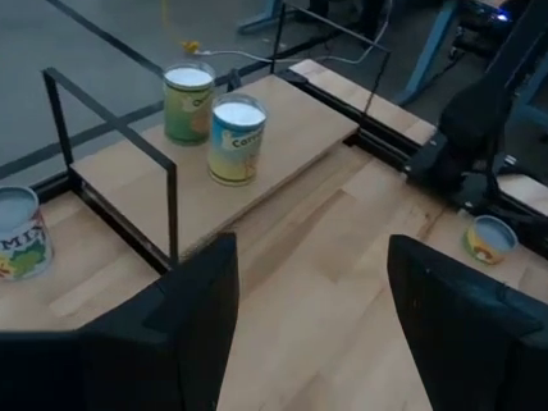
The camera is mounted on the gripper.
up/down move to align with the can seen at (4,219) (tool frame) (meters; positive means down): 0.118
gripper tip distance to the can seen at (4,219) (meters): 0.417
